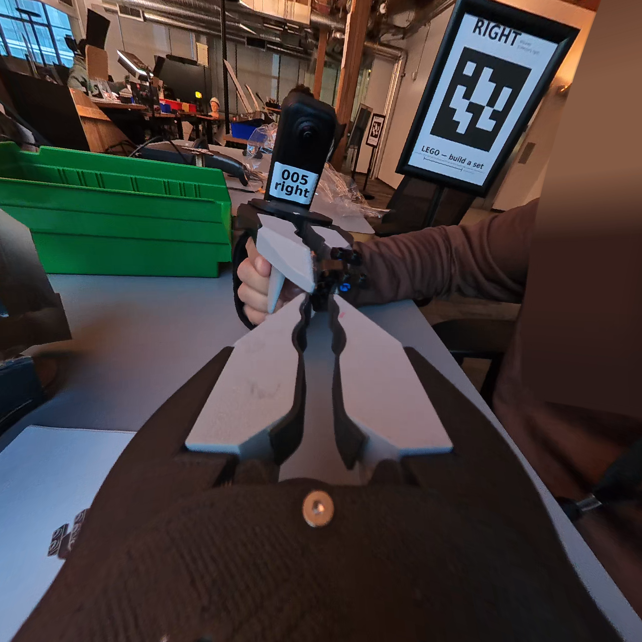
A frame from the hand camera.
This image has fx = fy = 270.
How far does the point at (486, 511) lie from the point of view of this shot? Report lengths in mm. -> 53 mm
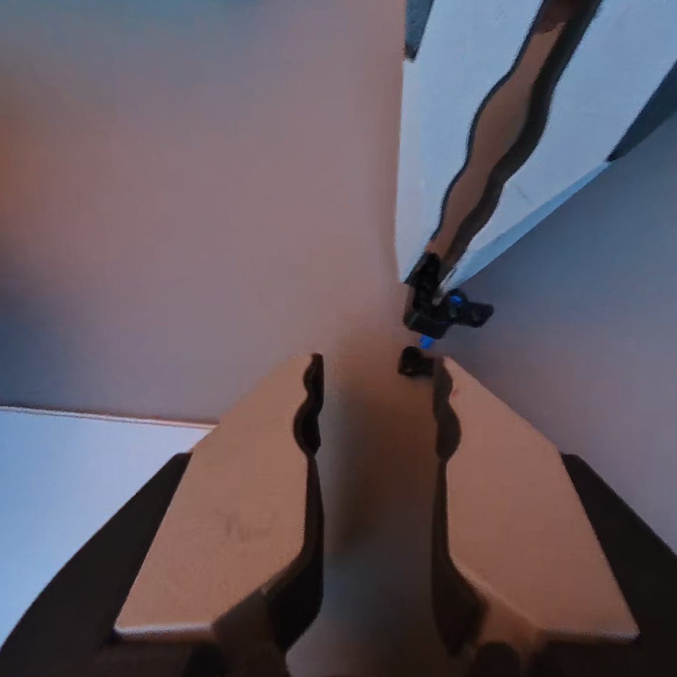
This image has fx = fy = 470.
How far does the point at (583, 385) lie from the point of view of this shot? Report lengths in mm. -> 175 mm
